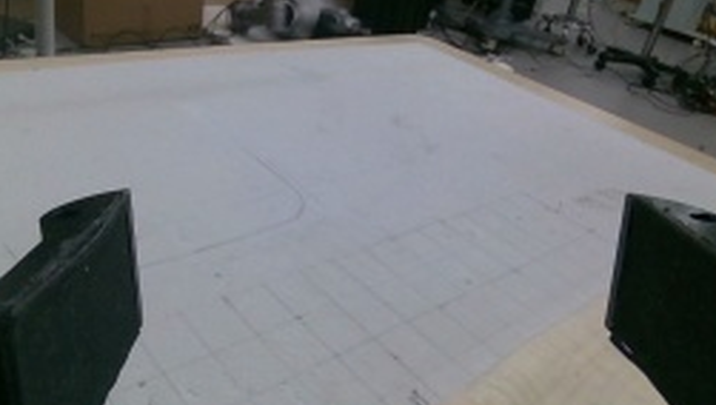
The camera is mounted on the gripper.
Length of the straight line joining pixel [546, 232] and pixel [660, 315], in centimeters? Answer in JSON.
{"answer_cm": 26.6}
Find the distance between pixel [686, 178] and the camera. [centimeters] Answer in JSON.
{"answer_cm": 47.5}
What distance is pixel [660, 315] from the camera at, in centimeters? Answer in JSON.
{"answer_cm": 9.3}
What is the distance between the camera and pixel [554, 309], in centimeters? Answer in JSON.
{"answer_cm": 28.8}
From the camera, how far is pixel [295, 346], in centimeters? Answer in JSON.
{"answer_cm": 23.1}
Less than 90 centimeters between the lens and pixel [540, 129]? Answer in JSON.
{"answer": true}
